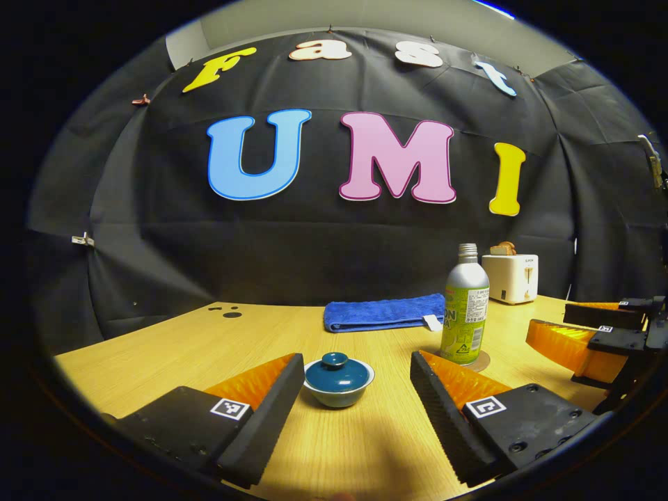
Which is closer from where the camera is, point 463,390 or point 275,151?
point 463,390

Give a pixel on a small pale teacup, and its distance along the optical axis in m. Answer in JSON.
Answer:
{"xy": [338, 396], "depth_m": 0.169}

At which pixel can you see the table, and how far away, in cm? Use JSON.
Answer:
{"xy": [204, 348], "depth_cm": 32.8}

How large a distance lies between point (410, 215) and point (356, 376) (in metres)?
0.546

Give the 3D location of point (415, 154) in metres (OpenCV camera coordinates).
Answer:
(0.231, -0.325, 0.567)

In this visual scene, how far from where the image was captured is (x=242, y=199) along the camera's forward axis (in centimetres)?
58.9

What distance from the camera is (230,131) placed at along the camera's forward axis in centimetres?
53.9

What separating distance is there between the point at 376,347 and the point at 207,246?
0.582 metres

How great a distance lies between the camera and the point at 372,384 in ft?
0.772

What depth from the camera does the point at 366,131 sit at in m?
0.553

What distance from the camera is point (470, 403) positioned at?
0.195ft

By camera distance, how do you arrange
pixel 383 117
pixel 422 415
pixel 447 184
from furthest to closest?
1. pixel 447 184
2. pixel 383 117
3. pixel 422 415

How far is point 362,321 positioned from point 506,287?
450 mm

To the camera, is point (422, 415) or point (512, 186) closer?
point (422, 415)

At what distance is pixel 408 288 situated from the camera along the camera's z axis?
2.177 feet

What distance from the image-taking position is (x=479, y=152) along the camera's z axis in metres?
0.558

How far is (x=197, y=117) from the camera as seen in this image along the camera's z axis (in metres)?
0.523

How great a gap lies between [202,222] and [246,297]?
0.305 m

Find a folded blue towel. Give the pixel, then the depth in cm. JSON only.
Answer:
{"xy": [384, 312], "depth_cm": 52.0}

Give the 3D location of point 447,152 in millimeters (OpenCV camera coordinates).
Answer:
(344, -352, 562)
